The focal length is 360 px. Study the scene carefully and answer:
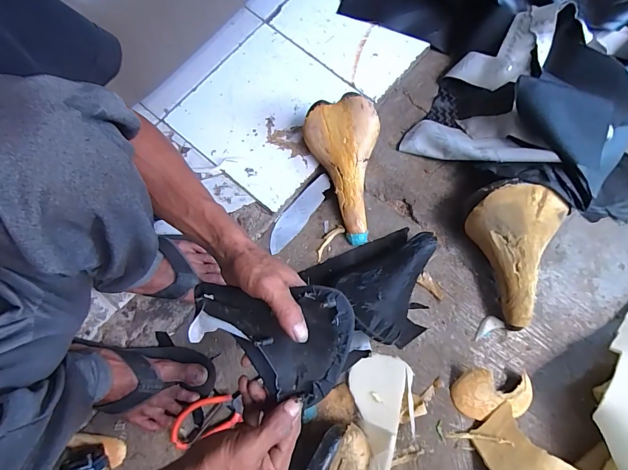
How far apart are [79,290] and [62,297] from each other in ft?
0.08

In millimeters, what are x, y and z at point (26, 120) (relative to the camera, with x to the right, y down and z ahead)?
(-168, -67, 211)

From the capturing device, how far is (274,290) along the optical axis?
33.8 centimetres

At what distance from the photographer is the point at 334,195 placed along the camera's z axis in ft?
2.17

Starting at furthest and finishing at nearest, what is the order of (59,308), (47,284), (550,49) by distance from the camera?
(550,49), (59,308), (47,284)

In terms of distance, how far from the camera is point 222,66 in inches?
28.37

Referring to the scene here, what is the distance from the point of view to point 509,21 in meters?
0.67

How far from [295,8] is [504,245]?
62.1 centimetres

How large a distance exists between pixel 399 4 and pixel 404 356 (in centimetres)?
69.6

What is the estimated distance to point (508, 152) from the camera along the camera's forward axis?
0.60m

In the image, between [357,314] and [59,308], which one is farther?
[357,314]

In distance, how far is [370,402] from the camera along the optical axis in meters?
0.58

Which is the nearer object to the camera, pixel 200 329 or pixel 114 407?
pixel 200 329

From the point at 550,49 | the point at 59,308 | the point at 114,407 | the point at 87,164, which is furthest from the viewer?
the point at 550,49

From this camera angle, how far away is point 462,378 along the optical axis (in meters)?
0.57

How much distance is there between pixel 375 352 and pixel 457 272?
7.97 inches

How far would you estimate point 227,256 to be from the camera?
379 millimetres

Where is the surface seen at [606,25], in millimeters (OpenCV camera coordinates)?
(550, -394, 679)

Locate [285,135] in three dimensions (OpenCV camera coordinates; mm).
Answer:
(-55, -191, 693)

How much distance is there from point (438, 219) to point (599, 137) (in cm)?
27.7

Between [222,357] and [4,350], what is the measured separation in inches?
11.89

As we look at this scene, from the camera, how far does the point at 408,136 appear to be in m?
0.69

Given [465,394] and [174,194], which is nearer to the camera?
[174,194]
